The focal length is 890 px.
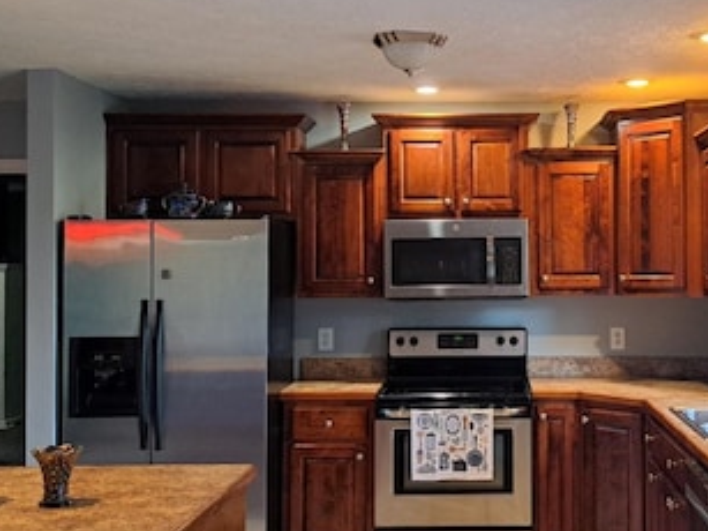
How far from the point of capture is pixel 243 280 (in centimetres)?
419

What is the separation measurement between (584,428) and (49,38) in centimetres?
282

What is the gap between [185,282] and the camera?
13.8ft

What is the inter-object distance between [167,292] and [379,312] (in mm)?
1155

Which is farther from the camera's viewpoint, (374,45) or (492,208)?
(492,208)

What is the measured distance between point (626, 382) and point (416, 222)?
1.38 meters

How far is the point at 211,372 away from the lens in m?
4.21

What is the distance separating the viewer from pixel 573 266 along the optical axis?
4.40 metres

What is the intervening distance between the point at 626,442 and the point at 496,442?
1.99 ft

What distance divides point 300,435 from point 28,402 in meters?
1.19

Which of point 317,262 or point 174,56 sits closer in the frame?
point 174,56

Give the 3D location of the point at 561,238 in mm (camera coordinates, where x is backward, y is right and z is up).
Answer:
(-4409, 1055, 135)

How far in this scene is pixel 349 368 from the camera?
15.8ft

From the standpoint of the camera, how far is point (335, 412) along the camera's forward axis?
4.31 meters

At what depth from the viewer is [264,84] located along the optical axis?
4338 millimetres

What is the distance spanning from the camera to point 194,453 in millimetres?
4197

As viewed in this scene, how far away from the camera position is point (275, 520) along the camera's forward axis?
4331mm

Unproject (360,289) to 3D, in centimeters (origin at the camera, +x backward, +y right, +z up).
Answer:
(-457, 5, -12)

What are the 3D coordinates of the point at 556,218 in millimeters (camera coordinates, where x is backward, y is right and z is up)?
(-4420, 1033, 241)

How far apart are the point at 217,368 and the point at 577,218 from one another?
188 cm

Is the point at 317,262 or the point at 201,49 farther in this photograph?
the point at 317,262
